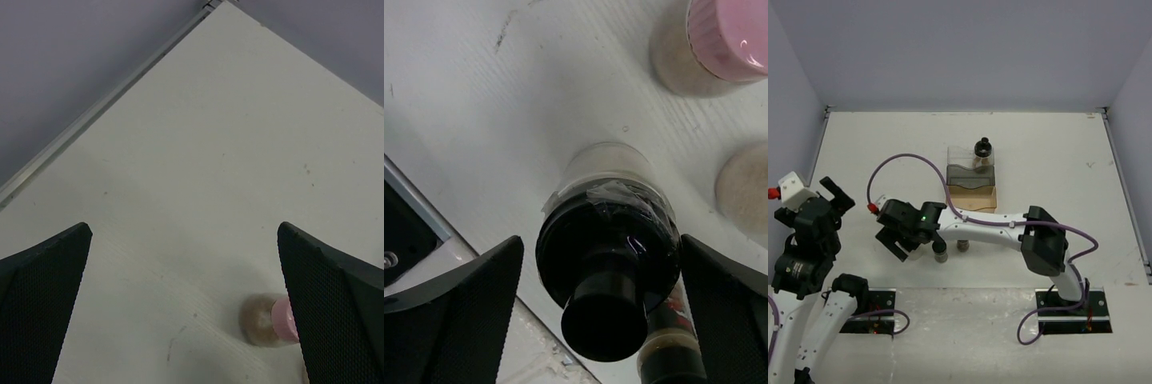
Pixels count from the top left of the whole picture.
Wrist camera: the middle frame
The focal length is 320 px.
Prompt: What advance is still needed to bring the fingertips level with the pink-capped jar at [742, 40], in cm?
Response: 2.0 cm in the pointing direction.

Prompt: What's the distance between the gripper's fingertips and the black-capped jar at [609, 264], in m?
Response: approx 0.050 m

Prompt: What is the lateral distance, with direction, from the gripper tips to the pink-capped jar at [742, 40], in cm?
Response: 4.5 cm to the right, approximately.

